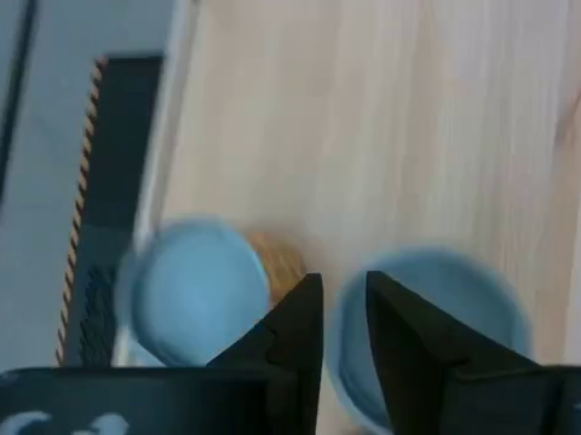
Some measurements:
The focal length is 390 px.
> Between point x=316, y=344 and point x=223, y=115, which is nearer the lens? Tell me briefly.
It looks like point x=316, y=344 is nearer.
> camera distance: point x=309, y=250 less than point x=213, y=22? Return a boolean.
True
> Checking: how far is point x=184, y=154 from my camera right now? Use cm. Tell me briefly.
Point x=184, y=154 sits about 21.6 cm away.
